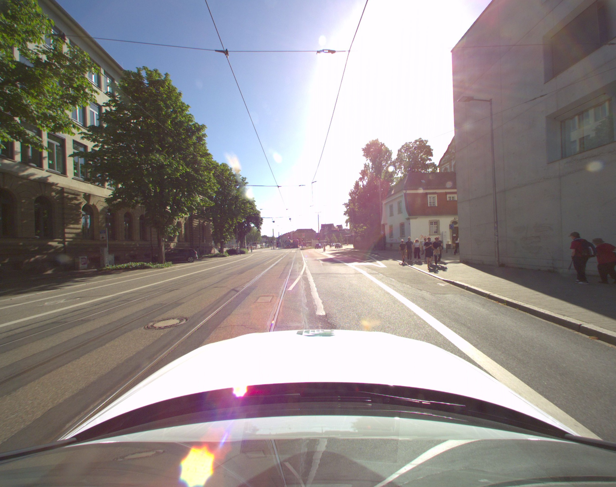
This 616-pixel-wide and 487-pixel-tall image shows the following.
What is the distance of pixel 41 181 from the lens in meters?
15.9

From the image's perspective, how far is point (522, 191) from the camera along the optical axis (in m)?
10.6

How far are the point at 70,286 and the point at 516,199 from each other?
21.9 m

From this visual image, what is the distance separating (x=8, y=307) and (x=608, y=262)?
60.8 feet

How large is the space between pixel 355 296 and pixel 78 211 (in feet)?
77.2

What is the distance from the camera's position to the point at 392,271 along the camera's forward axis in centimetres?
1243

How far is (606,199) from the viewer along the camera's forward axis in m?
7.71

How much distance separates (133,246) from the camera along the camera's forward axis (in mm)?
24372

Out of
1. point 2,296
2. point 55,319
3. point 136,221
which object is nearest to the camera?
point 55,319

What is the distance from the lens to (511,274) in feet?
30.9

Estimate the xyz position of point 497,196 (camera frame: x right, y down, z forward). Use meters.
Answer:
(9.61, -2.31, 11.94)

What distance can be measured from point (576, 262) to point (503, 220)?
16.6ft

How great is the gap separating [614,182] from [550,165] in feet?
7.48

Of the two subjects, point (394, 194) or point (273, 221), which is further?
point (273, 221)

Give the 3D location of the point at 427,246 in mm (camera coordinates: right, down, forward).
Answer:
(7148, 294, 14251)

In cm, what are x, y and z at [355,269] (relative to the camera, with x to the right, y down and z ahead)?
(251, 156, 1345)

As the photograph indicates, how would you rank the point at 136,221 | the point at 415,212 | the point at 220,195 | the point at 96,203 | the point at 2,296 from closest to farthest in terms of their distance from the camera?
the point at 2,296, the point at 96,203, the point at 136,221, the point at 415,212, the point at 220,195

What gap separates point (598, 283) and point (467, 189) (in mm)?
8494

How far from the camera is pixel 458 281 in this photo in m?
8.61

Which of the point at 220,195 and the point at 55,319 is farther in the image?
the point at 220,195

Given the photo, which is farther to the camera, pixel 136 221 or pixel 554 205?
pixel 136 221

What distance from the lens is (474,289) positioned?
7471mm

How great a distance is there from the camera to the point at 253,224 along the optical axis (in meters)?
49.6
